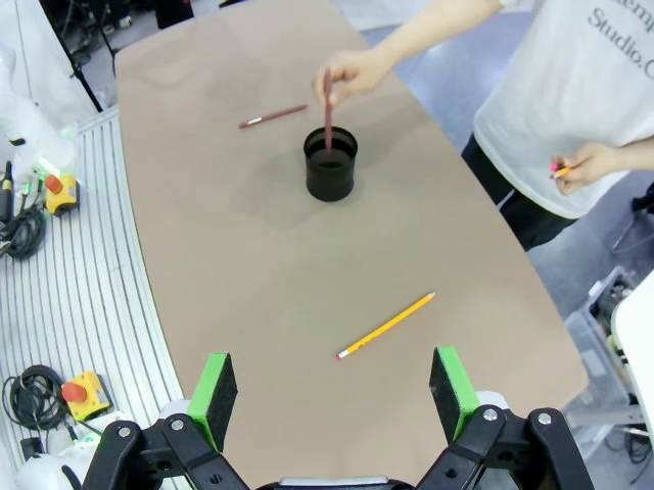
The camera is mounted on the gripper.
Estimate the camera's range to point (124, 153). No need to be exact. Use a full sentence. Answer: The distance from the camera to point (124, 153) is 67 cm.
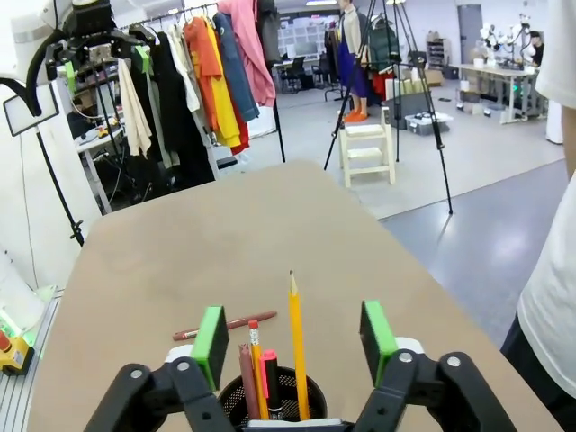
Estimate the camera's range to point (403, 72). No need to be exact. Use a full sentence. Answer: The distance from the camera to point (403, 72) is 349 cm.
